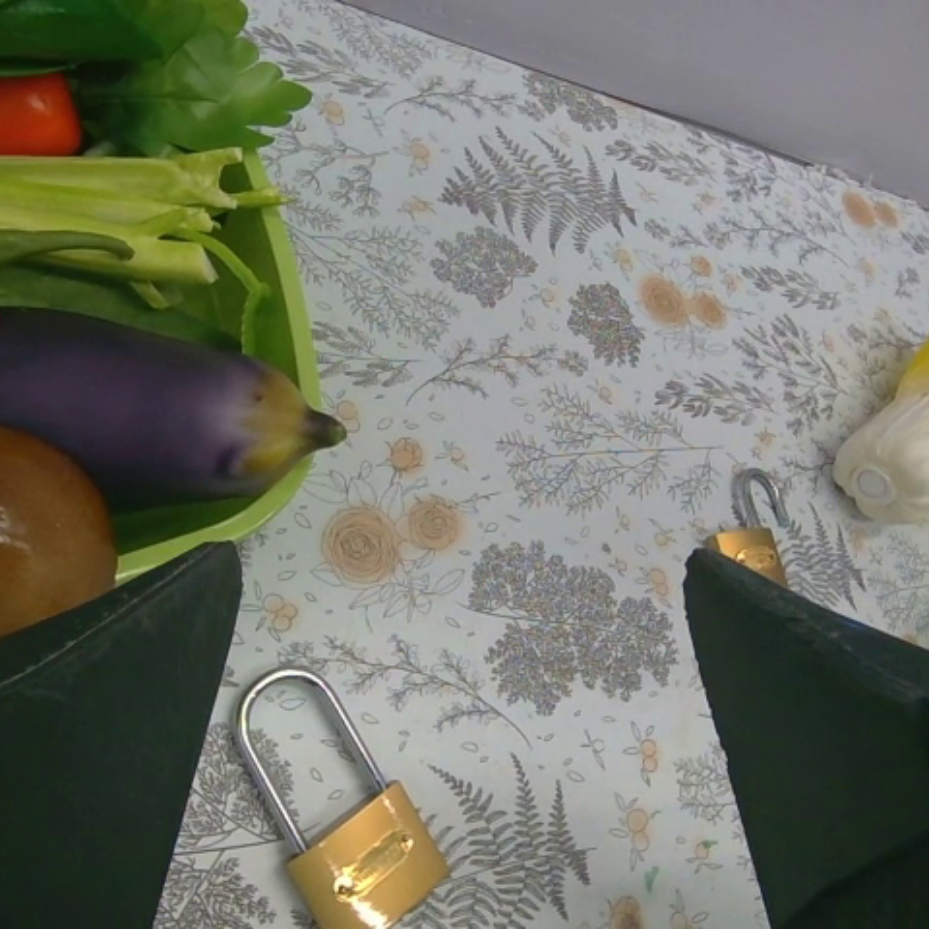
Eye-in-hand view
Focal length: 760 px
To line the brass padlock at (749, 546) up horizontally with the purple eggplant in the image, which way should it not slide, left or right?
right

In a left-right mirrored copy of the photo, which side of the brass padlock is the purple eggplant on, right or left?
right

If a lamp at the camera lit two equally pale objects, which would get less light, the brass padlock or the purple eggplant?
the brass padlock

